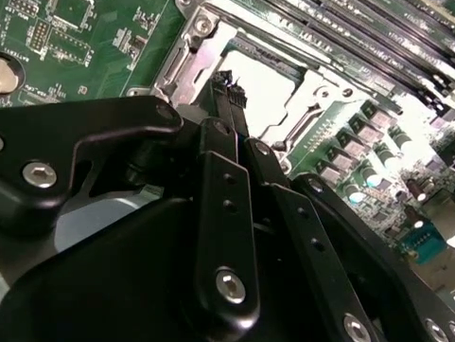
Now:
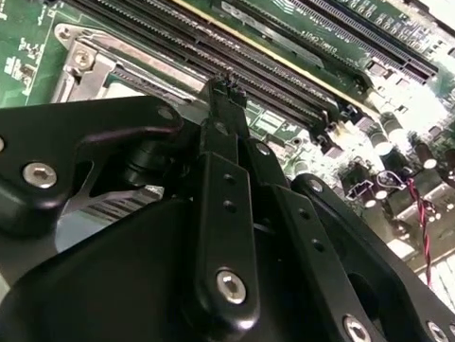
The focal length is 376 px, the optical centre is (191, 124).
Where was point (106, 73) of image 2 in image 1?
[226, 41]
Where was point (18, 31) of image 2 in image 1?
[136, 0]
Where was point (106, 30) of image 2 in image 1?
out of view
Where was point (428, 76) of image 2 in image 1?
out of view
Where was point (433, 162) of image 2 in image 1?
out of view
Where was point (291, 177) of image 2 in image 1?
[391, 151]
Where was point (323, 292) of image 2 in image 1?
on the gripper
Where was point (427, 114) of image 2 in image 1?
out of view
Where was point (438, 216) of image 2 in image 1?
out of view
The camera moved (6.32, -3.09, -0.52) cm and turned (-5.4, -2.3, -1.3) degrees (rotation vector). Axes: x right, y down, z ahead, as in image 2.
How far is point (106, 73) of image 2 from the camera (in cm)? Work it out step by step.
Match in image 1: (226, 41)
Lens distortion: small
Without the rotation = (226, 41) rotated by (5.4, 2.3, 1.3) degrees = (245, 3)
Parallax in x = 245 - 106 = 139 px
Pixels from centre = 245 - 191 = 54 px
Depth = (focal length × move right - pixels from centre × move ahead) / parallax = (376 × 6.32 - 54 × (-0.52)) / 139 = (2376.32 - (-28.08)) / 139 = 2404.4 / 139 = 17.3 cm
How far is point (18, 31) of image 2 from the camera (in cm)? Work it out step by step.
Match in image 1: (136, 0)
Lens distortion: small
Without the rotation = (136, 0) rotated by (5.4, 2.3, 1.3) degrees = (153, -41)
Parallax in x = 153 - 18 = 135 px
Pixels from centre = 153 - 191 = -38 px
Depth = (focal length × move right - pixels from centre × move ahead) / parallax = (376 × 6.32 - (-38) × (-0.52)) / 135 = (2376.32 - 19.76) / 135 = 2356.56 / 135 = 17.5 cm
